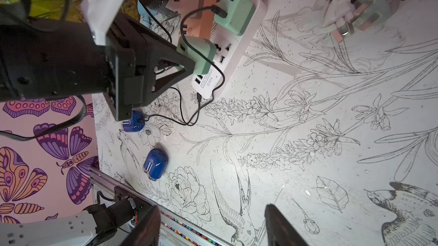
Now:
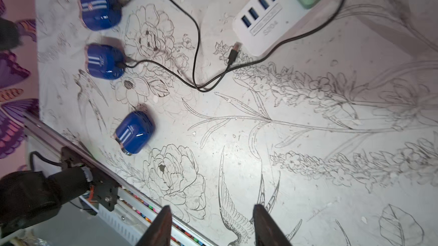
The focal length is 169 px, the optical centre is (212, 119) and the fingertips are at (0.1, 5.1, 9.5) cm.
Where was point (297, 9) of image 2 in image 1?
[219, 69]
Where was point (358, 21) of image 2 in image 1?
[259, 63]
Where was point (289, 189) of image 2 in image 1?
[256, 181]
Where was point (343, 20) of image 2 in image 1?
[251, 64]
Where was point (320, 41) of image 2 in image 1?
[243, 79]
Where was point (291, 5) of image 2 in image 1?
[215, 68]
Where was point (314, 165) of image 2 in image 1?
[265, 159]
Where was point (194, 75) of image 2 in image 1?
[182, 116]
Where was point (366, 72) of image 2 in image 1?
[273, 91]
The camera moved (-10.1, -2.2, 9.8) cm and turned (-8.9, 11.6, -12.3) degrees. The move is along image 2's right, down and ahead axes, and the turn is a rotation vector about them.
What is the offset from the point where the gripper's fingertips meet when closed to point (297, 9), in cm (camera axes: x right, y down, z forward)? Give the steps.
Same point in image 1: (219, 69)
Lens distortion: small
Corrected for the turn = (219, 69) rotated by (8.9, -11.6, 12.3) degrees = (198, 38)
Shift in x = 198 - 297 = -99 px
Pixels from centre = 198 - 212 = -14 px
Depth = (focal length * move right - pixels from centre * move ahead) / shift = (169 * (-10.1) - (-14) * 9.8) / (-99) = (-1706.9 - (-137.2)) / (-99) = -1569.7 / (-99) = 15.9 cm
Right of the camera ~ 8.0 cm
Down from the camera ~ -9.6 cm
Offset = (right, down, depth) - fingertips = (8.0, -9.6, 15.9) - (0.1, 5.1, 9.5) = (7.9, -14.7, 6.4) cm
Is that point where the fingertips would close? no
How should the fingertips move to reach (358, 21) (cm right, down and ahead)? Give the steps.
Same point in image 1: (259, 63)
Lens distortion: small
Corrected for the turn = (259, 63) rotated by (8.9, -11.6, 12.3) degrees = (239, 44)
Shift in x = 239 - 358 = -119 px
Pixels from centre = 239 - 212 = 27 px
Depth = (focal length * move right - pixels from centre * move ahead) / shift = (169 * (-10.1) - 27 * 9.8) / (-119) = (-1706.9 - 264.6) / (-119) = -1971.5 / (-119) = 16.6 cm
Right of the camera ~ 14.5 cm
Down from the camera ~ -9.0 cm
Offset = (right, down, depth) - fingertips = (14.5, -9.0, 16.6) - (0.1, 5.1, 9.5) = (14.4, -14.1, 7.1) cm
Is that point where the fingertips would close? no
